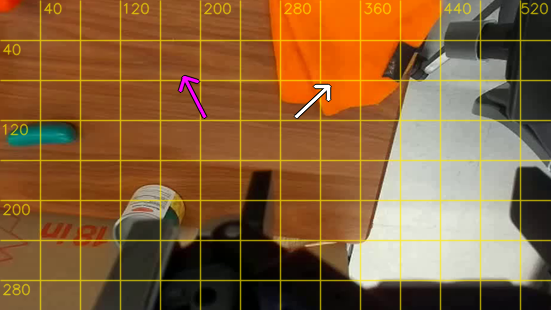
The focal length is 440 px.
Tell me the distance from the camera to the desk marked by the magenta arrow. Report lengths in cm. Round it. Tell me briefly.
Depth: 47 centimeters.
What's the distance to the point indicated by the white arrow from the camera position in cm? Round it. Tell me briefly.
Maybe 45 centimeters.
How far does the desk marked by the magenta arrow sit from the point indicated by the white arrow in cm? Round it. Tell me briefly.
About 15 centimeters apart.
